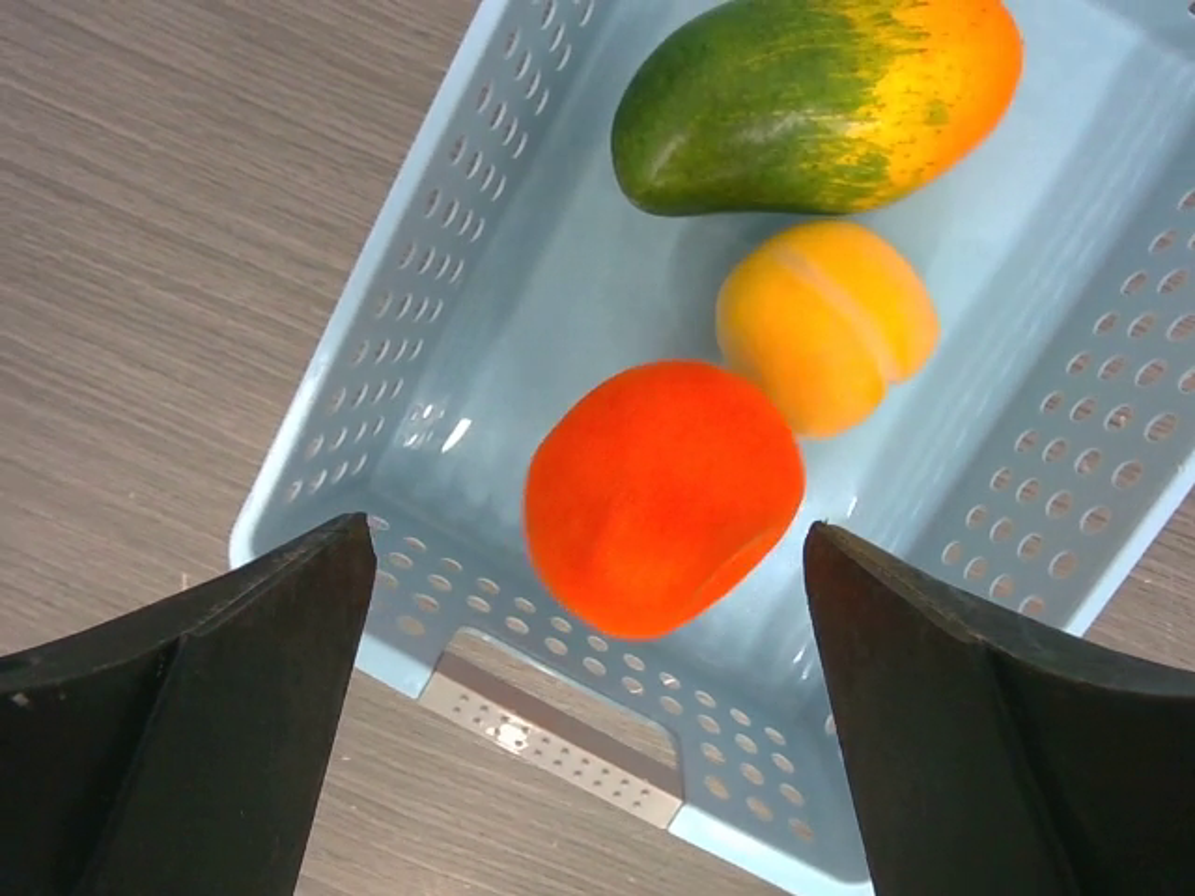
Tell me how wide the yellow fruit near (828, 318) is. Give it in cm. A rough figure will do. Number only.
5

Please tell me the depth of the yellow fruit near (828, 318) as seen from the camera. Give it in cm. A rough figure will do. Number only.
20

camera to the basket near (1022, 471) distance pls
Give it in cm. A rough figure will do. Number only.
23

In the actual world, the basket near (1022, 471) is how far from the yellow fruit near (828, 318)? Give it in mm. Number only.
88

